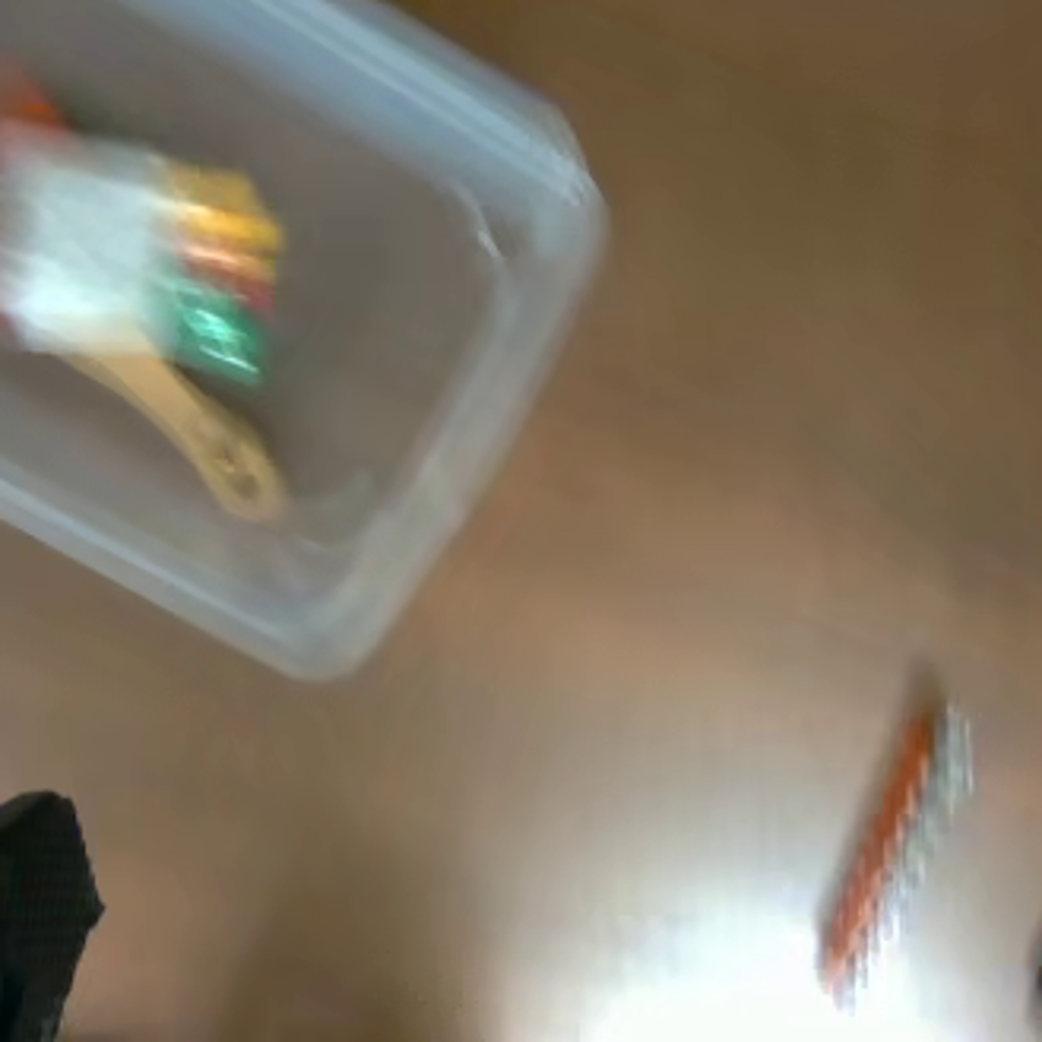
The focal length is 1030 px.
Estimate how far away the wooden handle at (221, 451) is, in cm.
38.9
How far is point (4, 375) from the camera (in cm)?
40.1
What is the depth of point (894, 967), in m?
0.442
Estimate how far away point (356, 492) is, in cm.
41.2
